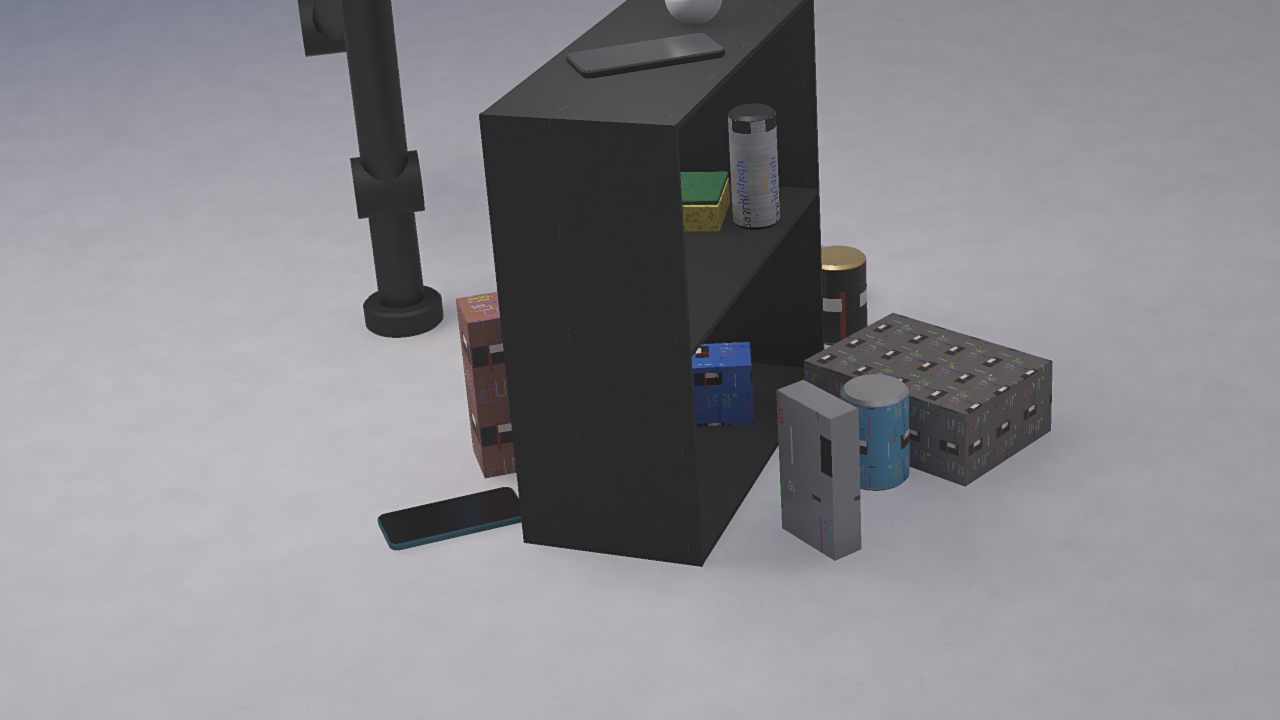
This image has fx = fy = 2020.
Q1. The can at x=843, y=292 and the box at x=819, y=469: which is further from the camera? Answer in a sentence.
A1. The can is further away.

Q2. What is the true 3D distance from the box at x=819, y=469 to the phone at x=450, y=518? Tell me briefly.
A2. About 0.42 meters.

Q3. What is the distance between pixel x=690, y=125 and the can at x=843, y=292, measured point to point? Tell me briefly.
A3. Straight line: 0.30 meters.

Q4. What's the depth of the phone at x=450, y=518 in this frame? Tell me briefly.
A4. Close to 2.21 meters.

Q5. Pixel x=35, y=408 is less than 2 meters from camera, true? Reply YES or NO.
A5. NO

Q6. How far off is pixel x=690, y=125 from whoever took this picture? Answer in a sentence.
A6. It's about 2.41 meters away.

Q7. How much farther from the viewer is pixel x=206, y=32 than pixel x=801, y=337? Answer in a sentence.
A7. The gap is 1.62 meters.

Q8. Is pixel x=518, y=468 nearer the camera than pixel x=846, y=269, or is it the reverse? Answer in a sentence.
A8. Pixel x=518, y=468 is nearer.

